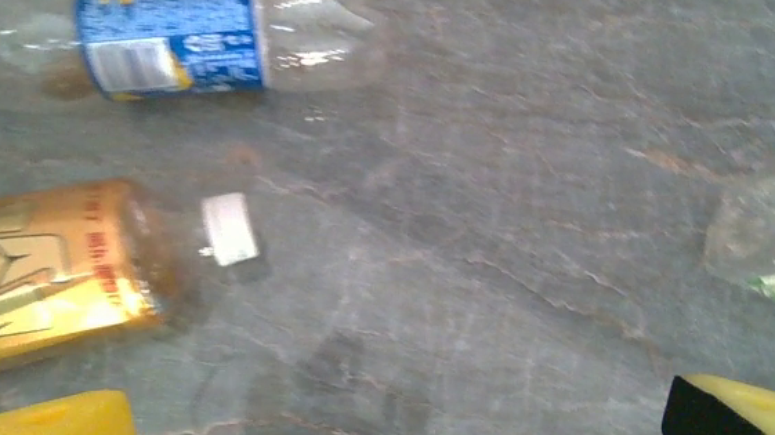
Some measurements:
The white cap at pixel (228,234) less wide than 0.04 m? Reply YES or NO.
YES
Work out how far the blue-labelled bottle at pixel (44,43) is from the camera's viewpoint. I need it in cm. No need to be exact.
24
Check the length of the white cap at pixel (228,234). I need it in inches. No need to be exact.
1
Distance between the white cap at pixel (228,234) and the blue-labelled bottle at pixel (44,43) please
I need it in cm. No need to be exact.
12
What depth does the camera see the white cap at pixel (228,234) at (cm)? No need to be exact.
23
